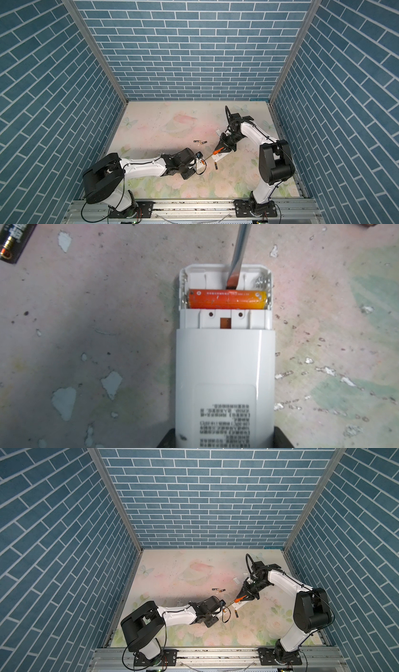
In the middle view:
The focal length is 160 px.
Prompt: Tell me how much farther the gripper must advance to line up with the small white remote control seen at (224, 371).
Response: 6 mm

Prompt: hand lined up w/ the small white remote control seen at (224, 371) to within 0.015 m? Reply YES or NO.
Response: NO

